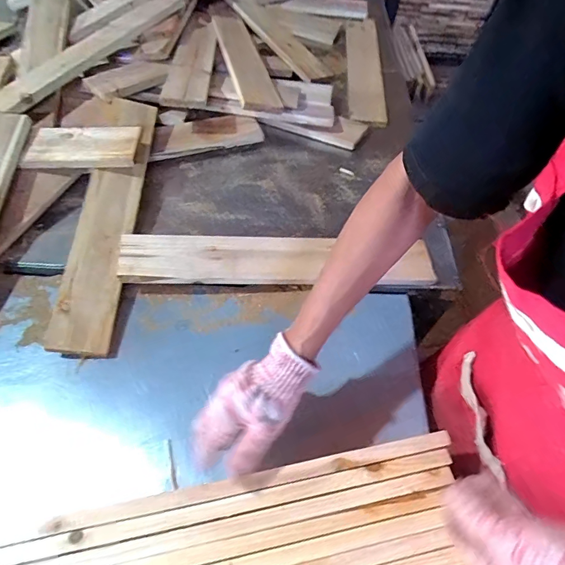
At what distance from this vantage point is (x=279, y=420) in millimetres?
407

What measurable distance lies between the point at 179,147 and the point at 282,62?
41.1 centimetres

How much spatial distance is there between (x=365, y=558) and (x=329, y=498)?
61 millimetres

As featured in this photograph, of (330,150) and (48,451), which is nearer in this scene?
(48,451)

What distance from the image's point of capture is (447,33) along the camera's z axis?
184.5cm

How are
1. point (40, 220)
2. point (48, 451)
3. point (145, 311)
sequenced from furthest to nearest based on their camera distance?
point (40, 220)
point (145, 311)
point (48, 451)

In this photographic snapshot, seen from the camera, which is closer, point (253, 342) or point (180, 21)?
point (253, 342)

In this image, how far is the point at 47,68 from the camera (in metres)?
0.758

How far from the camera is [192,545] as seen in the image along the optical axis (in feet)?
1.275

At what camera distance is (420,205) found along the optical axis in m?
0.391

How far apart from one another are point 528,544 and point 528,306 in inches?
7.38

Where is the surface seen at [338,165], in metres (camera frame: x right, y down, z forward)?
(0.111, -0.234, 0.801)

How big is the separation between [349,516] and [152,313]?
1.247 ft

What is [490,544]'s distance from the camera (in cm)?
30.4

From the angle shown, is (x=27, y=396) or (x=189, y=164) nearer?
(x=27, y=396)

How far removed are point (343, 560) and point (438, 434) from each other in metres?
0.167

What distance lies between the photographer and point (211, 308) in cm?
62.0

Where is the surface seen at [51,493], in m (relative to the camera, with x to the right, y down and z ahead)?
(-0.275, 0.251, 0.478)

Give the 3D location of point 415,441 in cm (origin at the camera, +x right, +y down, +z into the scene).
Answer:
(15.0, 17.8, 45.0)

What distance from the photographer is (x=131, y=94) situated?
0.794 m

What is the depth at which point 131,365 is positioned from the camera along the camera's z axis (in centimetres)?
56.3

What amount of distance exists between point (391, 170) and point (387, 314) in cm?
30.9

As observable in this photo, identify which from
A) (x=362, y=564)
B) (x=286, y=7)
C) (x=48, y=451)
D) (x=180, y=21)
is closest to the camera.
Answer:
(x=362, y=564)
